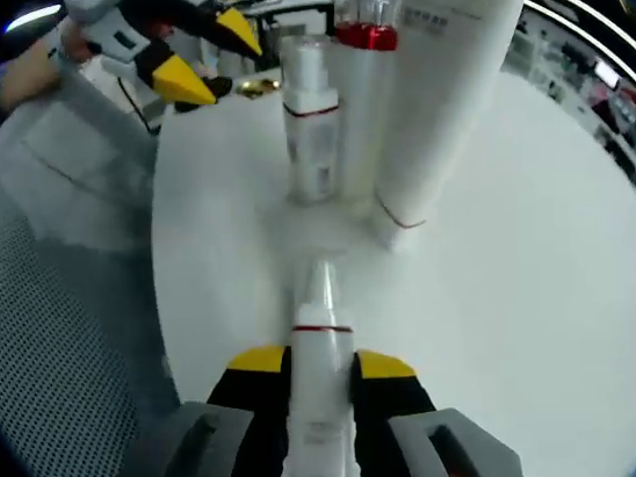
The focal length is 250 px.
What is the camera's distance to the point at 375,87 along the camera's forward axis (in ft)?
0.359

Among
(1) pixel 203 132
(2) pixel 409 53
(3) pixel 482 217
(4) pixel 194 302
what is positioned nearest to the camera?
(2) pixel 409 53

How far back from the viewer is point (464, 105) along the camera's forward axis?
0.232 feet

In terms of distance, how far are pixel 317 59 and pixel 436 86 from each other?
0.203 feet

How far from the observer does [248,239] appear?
0.179m

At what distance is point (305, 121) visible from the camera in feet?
0.416

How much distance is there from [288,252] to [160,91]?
0.145 meters

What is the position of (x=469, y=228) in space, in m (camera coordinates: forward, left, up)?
(0.180, -0.128, 0.009)

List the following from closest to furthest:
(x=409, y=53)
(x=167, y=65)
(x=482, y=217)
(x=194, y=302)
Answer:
(x=409, y=53) < (x=167, y=65) < (x=194, y=302) < (x=482, y=217)

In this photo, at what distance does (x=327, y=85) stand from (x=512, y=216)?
8.22 inches

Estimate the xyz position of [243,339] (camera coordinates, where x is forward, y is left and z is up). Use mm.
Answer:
(140, 47, -63)

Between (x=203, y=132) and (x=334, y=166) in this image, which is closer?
(x=334, y=166)

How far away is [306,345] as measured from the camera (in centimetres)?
10.0

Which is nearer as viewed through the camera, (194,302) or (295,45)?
(295,45)

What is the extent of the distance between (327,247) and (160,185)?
7.47 inches

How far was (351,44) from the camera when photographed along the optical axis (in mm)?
97

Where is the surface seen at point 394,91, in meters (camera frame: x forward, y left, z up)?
(0.099, -0.036, 0.071)

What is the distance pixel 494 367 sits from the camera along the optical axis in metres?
0.119

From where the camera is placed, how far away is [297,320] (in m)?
0.107

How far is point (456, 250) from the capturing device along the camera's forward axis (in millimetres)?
169

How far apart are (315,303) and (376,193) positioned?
0.272 ft

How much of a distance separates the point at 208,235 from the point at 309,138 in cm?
10.9

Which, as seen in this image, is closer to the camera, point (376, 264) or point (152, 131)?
point (376, 264)
